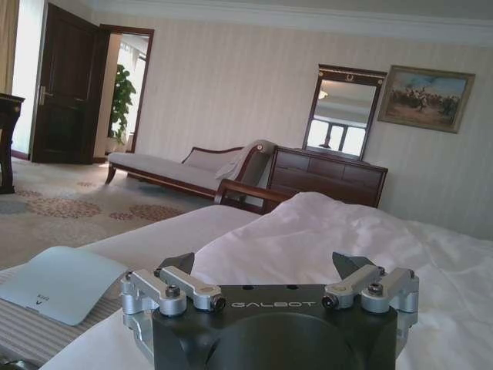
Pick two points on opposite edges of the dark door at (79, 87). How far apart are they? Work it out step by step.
Real size ~ 77.9 cm
Endpoints: (40, 83), (101, 90)
Size in pixels = sqrt((101 - 40)**2 + (90 - 83)**2) = 61 px
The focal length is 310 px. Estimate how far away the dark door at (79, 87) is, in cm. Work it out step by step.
Depth = focal length * real size / size in pixels = 310 * 77.9 / 61 = 395.9 cm
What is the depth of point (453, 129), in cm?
313.0
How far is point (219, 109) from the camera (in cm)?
385.7
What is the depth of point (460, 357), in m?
0.367
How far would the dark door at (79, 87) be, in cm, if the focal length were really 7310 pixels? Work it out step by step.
Depth = focal length * real size / size in pixels = 7310 * 77.9 / 61 = 9335.2 cm
